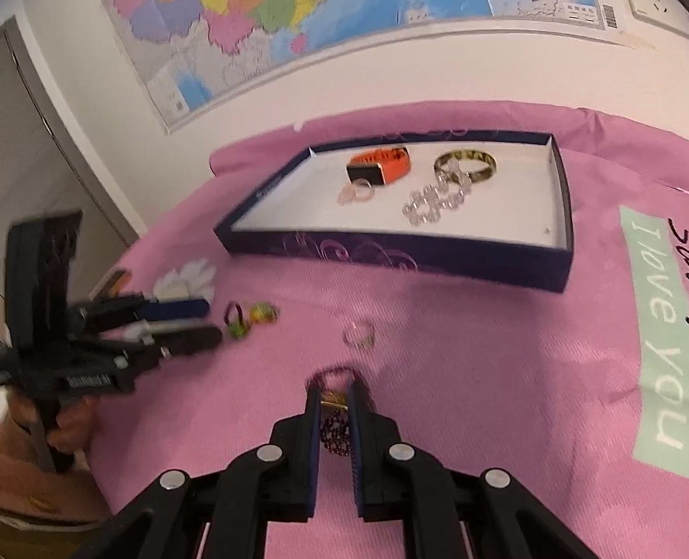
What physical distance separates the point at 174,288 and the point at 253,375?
18.1 centimetres

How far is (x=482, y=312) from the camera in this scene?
160 mm

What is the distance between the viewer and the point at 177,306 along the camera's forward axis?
22.5cm

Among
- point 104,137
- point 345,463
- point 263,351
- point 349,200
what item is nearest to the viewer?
point 345,463

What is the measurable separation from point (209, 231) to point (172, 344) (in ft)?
0.795

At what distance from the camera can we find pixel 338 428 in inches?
4.64

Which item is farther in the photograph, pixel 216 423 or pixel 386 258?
pixel 386 258

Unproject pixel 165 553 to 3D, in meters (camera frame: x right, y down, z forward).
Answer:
(-0.033, 0.050, 0.033)

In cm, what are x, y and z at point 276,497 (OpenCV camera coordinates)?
(-1.6, 5.0, 5.8)

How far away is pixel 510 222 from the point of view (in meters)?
0.205

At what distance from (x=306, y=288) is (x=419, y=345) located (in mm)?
98

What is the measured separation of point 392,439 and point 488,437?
0.204 feet

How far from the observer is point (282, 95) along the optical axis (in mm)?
463

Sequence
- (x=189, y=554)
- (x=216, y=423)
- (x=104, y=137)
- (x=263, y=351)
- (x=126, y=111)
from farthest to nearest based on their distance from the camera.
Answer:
(x=104, y=137)
(x=126, y=111)
(x=263, y=351)
(x=216, y=423)
(x=189, y=554)

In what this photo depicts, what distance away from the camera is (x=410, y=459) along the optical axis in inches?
2.64

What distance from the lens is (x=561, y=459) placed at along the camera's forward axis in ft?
0.295

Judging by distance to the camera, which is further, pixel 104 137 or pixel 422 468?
pixel 104 137

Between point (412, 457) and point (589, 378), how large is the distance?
0.355ft

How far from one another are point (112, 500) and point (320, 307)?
0.212 m

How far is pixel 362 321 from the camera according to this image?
18.4cm

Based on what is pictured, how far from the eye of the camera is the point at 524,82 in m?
0.271

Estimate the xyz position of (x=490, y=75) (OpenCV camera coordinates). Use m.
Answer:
(0.178, -0.254, 0.290)

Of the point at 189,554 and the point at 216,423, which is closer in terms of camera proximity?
the point at 189,554
